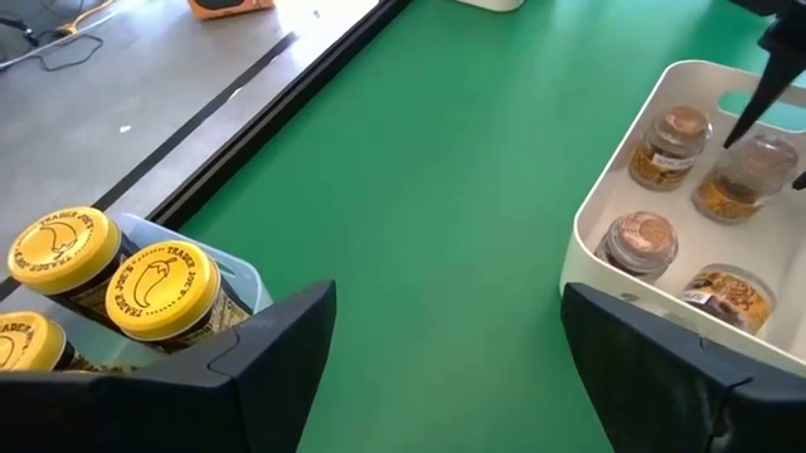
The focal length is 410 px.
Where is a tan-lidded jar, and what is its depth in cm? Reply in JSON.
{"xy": [670, 149], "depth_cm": 29.3}
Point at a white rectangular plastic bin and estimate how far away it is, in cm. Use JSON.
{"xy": [760, 244], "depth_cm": 28.9}
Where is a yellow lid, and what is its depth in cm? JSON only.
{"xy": [63, 251], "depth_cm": 20.6}
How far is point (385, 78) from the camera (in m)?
0.441
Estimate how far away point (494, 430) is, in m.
0.246
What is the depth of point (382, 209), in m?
0.344
